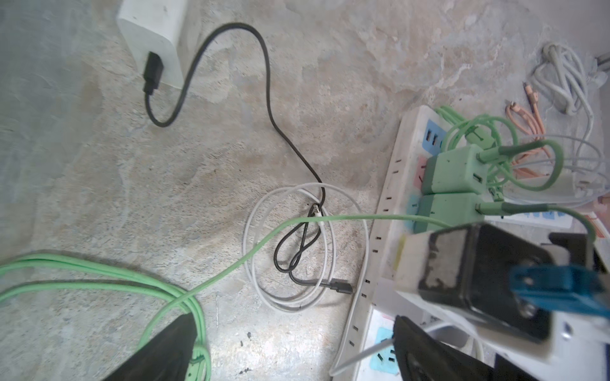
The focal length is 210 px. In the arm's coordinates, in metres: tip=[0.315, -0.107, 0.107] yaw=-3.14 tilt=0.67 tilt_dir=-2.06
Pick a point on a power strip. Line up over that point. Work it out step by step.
Power strip: pixel (422, 130)
Where the gripper would land: (252, 278)
Offset right in the picture ≈ 0.176 m
Offset up in the picture ≈ 0.140 m
Picture right, in the arm's axes = (cos(yaw), sin(yaw)) = (cos(-3.14), sin(-3.14)) = (-1.000, -0.002)
Picture up, in the arm's axes = (-sin(yaw), cos(yaw)) = (0.002, -1.000)
Move = offset right × picture right + offset up × picture up = 0.176 × (-1.000, -0.002) + 0.140 × (0.002, -1.000) = (-0.176, -0.140) m
New position = tip + move = (0.315, -0.107) + (-0.176, -0.140) = (0.139, -0.247) m
Length of the move = √((-0.176)² + (-0.140)²) = 0.225 m
Already lined up (within 0.02 m)? 0.225 ≥ 0.02, so no
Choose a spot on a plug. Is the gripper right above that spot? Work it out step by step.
Plug: pixel (153, 70)
Where the gripper would land: (252, 278)
Offset right in the picture ≈ -0.075 m
Offset up in the picture ≈ 0.139 m
Picture right, in the arm's axes = (cos(yaw), sin(yaw)) = (cos(-3.14), sin(-3.14)) = (-1.000, -0.002)
Picture up, in the arm's axes = (-sin(yaw), cos(yaw)) = (0.002, -1.000)
Move = offset right × picture right + offset up × picture up = -0.075 × (-1.000, -0.002) + 0.139 × (0.002, -1.000) = (0.075, -0.139) m
New position = tip + move = (0.315, -0.107) + (0.075, -0.139) = (0.390, -0.246) m
Length of the move = √(0.075² + (-0.139)²) = 0.158 m
Lined up (within 0.02 m)? 0.158 ≥ 0.02, so no
